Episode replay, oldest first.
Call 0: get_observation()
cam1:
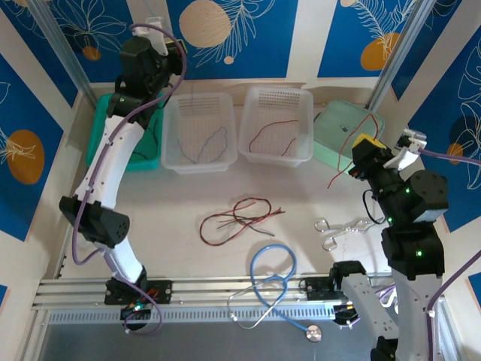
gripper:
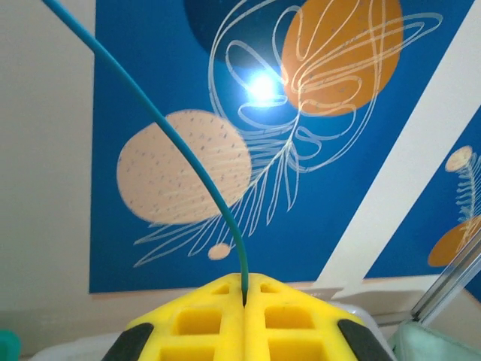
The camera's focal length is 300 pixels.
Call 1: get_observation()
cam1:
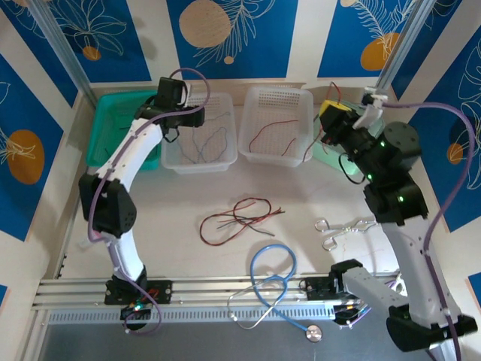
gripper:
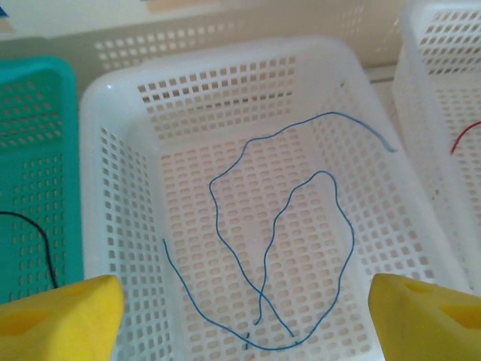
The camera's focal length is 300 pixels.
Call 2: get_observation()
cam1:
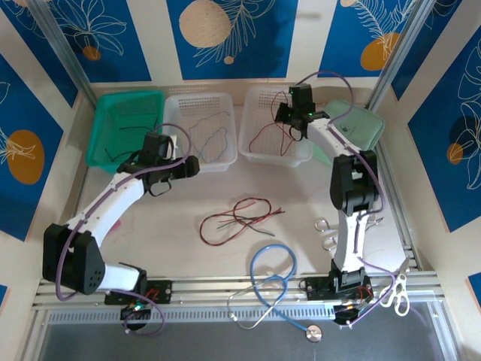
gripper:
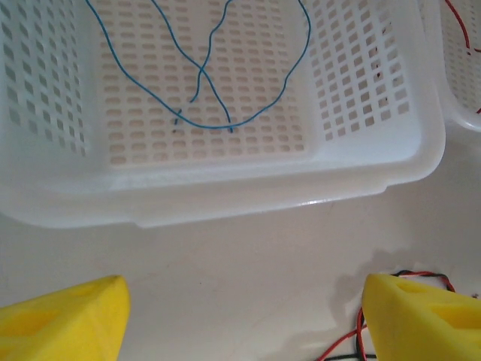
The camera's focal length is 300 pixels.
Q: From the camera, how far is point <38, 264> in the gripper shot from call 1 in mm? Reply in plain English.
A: Point <38, 264> in the gripper shot from call 1 lies at roughly 313 mm from the camera.
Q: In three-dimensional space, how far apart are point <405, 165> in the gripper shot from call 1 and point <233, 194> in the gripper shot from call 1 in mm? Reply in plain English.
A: Between point <405, 165> in the gripper shot from call 1 and point <233, 194> in the gripper shot from call 1, the distance is 175 mm.
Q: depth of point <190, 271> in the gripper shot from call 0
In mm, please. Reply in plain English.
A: The distance from the camera to point <190, 271> in the gripper shot from call 0 is 482 mm.
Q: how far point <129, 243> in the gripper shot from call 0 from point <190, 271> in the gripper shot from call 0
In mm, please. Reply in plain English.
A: Measured point to point, point <129, 243> in the gripper shot from call 0 and point <190, 271> in the gripper shot from call 0 are 117 mm apart.
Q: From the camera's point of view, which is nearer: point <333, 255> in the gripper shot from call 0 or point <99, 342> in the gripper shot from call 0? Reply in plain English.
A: Measured from the camera, the closer of point <333, 255> in the gripper shot from call 0 and point <99, 342> in the gripper shot from call 0 is point <99, 342> in the gripper shot from call 0.
